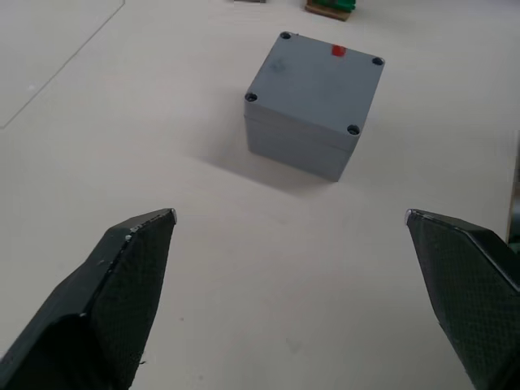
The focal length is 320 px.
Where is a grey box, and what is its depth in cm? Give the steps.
Location: (296, 149)
Edges: (285, 163), (328, 43)
Apparent size = sqrt((328 - 285)^2 + (163 - 43)^2) = 127 px
True size: about 8.9 cm
Depth = focal length * true size / apparent size = 320 * 8.9 / 127 = 22.4 cm
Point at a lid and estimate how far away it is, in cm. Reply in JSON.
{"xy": [313, 85], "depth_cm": 20.4}
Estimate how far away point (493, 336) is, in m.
0.06
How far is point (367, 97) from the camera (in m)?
0.20
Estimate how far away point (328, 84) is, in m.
0.20
